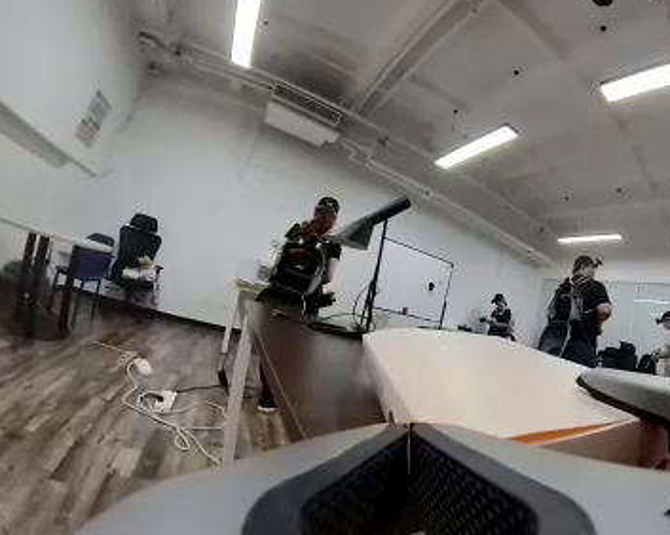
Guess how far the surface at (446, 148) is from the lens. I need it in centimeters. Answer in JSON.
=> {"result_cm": 425.8}
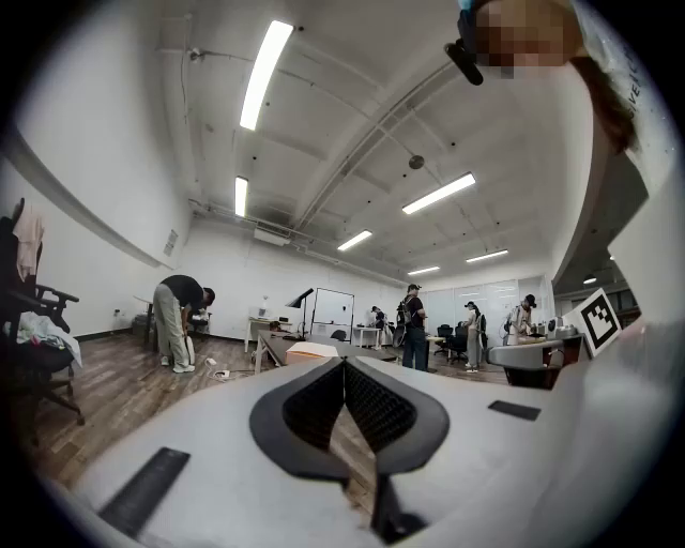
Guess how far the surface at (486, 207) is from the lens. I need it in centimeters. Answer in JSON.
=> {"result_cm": 301.1}
